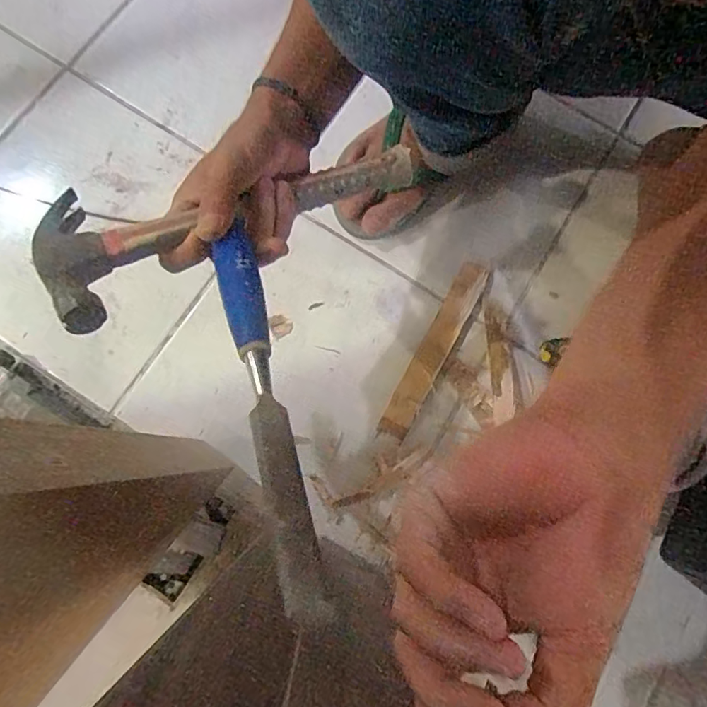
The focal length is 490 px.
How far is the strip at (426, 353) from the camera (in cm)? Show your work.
Edge pixels: (480, 264), (388, 436)
Real span ~ 21.1 cm
Span in pixels = sqrt((480 - 388)**2 + (436 - 264)**2) = 195 px
Depth = focal length * real span / span in pixels = 490 * 21.1 / 195 = 53.0 cm
